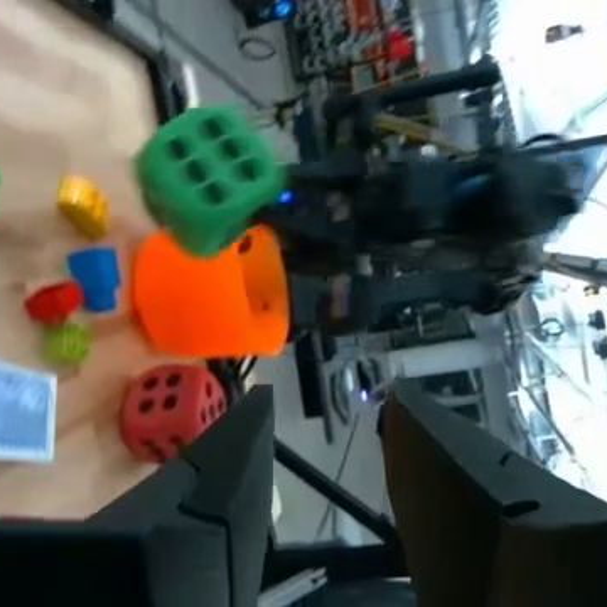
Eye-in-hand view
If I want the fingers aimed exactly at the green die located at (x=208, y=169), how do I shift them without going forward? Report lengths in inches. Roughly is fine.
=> 2 in left, then 1 in up
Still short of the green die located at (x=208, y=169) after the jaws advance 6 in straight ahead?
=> Yes
